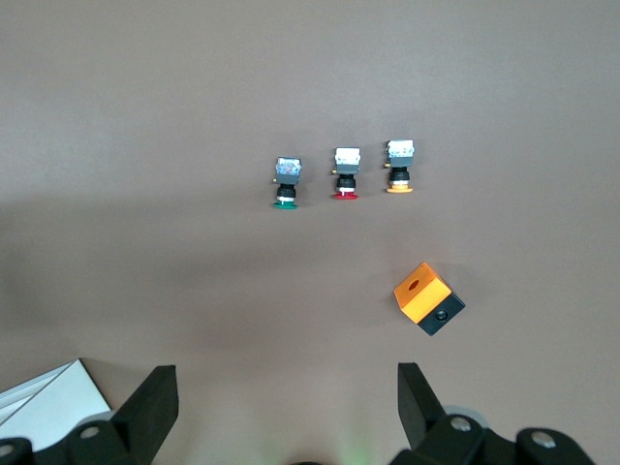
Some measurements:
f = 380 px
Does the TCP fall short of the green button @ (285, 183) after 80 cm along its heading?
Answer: no
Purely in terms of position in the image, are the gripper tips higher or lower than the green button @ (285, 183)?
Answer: lower
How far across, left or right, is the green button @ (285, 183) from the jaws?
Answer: left: 2.6 cm
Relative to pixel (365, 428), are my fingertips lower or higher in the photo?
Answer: higher
